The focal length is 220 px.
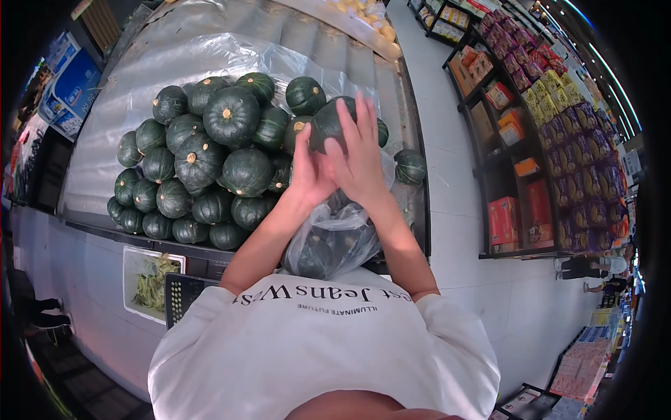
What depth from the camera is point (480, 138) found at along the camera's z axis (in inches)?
59.69

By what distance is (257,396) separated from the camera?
121mm

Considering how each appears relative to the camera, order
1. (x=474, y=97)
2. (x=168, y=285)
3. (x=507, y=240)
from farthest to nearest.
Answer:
(x=474, y=97) → (x=507, y=240) → (x=168, y=285)

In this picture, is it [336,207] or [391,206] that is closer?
[391,206]

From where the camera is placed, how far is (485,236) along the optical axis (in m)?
1.505

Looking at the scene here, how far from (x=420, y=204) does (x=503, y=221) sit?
1.351m

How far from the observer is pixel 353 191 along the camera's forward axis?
0.939ft

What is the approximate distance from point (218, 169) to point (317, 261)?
9.21 inches

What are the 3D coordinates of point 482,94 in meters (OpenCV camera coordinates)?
(1.520, -1.218, 1.375)

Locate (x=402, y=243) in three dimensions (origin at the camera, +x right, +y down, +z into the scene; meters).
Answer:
(0.120, 0.033, 0.315)

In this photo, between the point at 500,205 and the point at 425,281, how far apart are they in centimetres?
156.7

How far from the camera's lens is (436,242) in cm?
159.0

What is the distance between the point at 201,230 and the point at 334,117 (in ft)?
1.166

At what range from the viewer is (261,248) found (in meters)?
0.333

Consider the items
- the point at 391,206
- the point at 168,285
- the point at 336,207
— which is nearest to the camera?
the point at 391,206

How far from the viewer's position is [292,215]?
334mm

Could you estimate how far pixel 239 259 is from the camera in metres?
0.332

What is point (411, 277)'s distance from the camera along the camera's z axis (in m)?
0.326

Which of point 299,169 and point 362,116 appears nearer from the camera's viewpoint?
point 362,116

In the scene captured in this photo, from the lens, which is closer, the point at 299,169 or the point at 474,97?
the point at 299,169

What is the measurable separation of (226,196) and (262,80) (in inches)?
9.69

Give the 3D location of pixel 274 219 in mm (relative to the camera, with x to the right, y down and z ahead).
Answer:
(-78, -3, 334)

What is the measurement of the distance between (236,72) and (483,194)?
1.973 metres
